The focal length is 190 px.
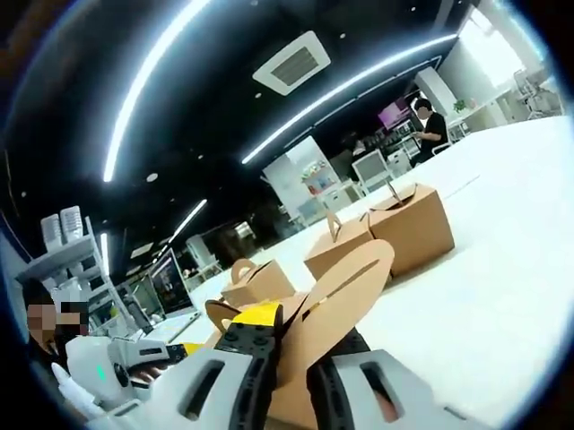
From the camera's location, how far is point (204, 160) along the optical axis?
10.313ft

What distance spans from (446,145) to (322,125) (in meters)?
3.828

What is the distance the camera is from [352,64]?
93.99 inches

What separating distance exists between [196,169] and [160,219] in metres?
1.941

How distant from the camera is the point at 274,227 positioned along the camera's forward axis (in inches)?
202.82

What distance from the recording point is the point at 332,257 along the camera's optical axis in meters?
0.231

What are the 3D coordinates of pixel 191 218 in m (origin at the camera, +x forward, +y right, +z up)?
(4.905, -2.873, -0.075)

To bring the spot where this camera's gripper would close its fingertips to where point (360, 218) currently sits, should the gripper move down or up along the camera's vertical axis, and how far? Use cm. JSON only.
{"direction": "up", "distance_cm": 5.2}

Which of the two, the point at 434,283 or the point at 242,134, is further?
the point at 242,134

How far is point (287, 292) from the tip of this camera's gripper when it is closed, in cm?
24.2

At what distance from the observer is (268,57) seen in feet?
5.344

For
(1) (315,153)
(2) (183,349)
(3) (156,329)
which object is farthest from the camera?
(1) (315,153)

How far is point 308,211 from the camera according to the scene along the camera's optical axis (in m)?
3.387

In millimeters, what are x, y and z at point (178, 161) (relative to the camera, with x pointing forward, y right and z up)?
(2629, -1871, 889)

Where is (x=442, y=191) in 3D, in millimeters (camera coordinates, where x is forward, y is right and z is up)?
(344, 360, 58)

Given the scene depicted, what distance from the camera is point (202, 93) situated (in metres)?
1.676

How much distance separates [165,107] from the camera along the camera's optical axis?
1.509 meters

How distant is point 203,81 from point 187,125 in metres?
0.744

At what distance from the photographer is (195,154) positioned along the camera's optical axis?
2.786 m

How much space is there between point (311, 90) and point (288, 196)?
315.1cm

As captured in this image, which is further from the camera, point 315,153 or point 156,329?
point 315,153

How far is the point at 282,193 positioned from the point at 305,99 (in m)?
2.913

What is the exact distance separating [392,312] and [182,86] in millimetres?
2284

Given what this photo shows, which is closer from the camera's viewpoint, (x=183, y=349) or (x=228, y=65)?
(x=183, y=349)

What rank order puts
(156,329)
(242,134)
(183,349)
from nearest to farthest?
(183,349), (156,329), (242,134)

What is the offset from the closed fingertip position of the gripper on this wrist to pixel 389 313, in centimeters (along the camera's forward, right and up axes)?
(3.7, 9.4, -5.0)

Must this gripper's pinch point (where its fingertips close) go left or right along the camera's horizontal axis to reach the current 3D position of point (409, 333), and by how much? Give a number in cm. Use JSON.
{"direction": "right", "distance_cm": 9.5}
